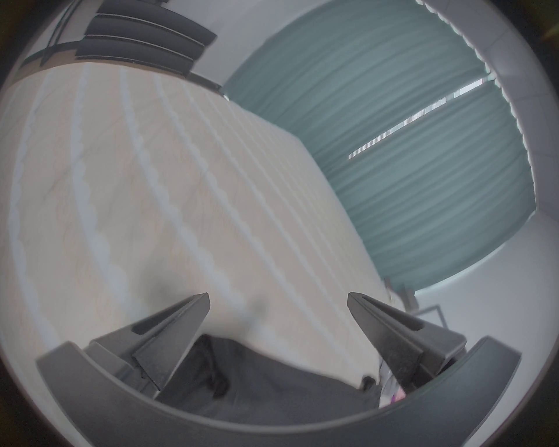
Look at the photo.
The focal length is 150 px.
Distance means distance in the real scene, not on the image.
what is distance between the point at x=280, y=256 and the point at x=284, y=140 63.3 cm
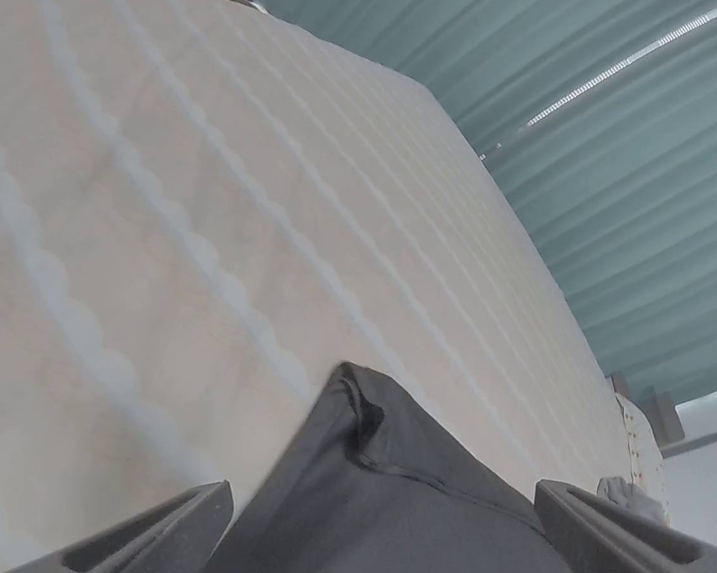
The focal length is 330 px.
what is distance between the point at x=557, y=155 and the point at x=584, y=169 13.0 cm
